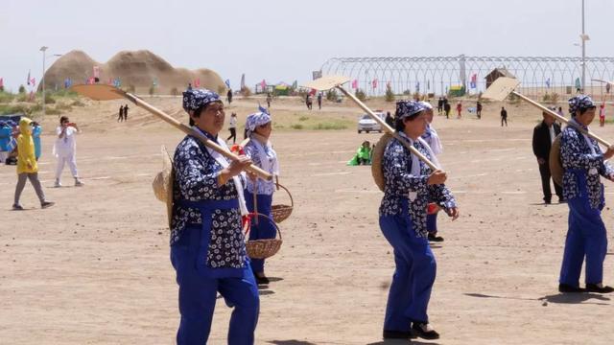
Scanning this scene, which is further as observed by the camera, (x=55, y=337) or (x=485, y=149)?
(x=485, y=149)

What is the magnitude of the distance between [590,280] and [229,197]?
515 centimetres

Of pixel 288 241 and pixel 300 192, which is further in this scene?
pixel 300 192

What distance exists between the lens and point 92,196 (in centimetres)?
2314

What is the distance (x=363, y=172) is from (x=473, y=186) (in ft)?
17.5

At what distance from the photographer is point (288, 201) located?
21.1m

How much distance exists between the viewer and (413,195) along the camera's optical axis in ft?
29.1

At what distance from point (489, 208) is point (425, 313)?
36.2ft

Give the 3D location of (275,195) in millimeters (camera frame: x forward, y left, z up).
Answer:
(22422, 556, -419)

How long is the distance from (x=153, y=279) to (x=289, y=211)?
66.1 inches

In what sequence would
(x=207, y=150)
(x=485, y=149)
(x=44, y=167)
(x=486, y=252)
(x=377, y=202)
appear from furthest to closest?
(x=485, y=149) → (x=44, y=167) → (x=377, y=202) → (x=486, y=252) → (x=207, y=150)

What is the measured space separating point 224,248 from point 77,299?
4.41 metres

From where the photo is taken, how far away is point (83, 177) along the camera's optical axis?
28.7 meters

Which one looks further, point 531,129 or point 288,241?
point 531,129

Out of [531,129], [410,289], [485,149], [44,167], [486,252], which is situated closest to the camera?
[410,289]

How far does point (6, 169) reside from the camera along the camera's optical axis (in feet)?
106

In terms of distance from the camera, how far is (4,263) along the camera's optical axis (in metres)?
13.8

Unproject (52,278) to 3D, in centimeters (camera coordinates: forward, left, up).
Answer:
(1254, 254, -106)

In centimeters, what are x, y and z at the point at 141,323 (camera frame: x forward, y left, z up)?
(988, 130, -119)

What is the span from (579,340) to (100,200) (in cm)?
1441

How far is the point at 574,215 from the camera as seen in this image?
36.8 ft

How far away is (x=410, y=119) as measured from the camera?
29.7ft

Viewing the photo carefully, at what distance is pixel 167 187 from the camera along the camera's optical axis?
7062 mm
